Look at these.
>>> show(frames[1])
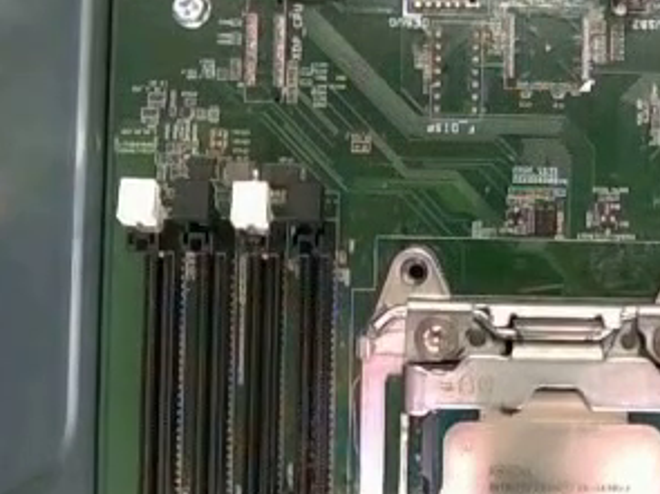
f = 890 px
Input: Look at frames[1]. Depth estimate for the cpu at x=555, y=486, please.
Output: 0.166 m
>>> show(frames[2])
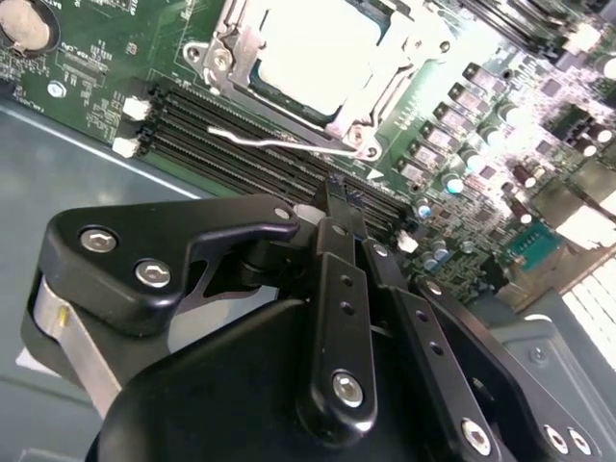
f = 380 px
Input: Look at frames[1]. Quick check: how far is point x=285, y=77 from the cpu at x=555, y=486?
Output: 0.096 m
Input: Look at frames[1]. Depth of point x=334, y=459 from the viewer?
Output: 0.179 m
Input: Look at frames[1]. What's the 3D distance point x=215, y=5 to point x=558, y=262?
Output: 0.086 m
